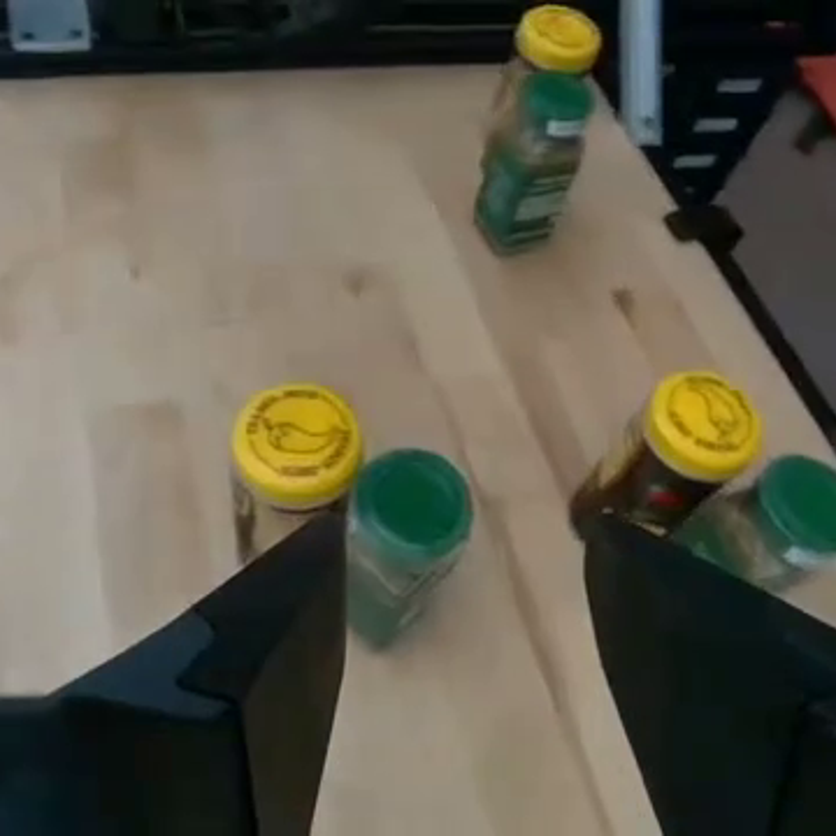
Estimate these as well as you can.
In this image, the green-lidded spice jar at [530, 166] sits on the gripper's right.
In the gripper's forward direction, the gap from the tips to the green-lidded spice jar at [530, 166] measures 36.9 centimeters.
